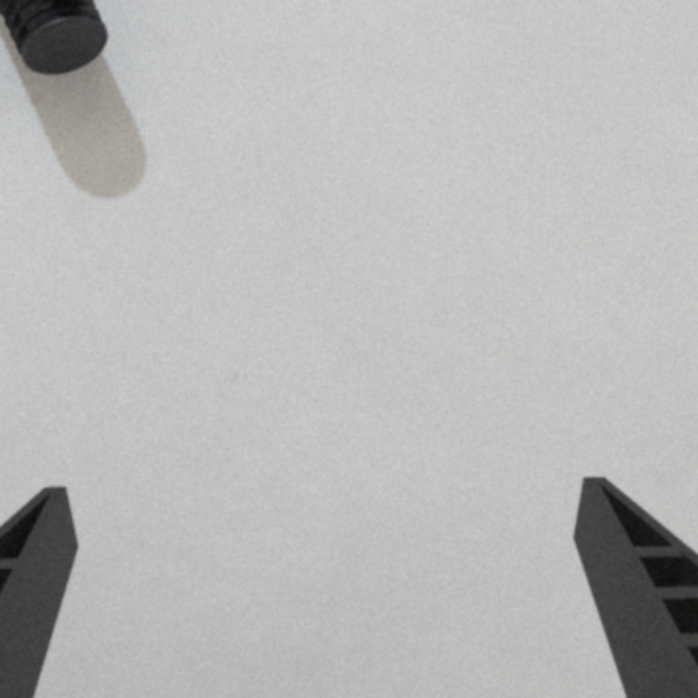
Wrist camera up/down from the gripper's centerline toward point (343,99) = Up
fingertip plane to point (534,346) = 8 centimetres
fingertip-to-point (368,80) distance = 12 centimetres
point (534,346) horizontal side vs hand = Right
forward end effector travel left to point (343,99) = 11 centimetres
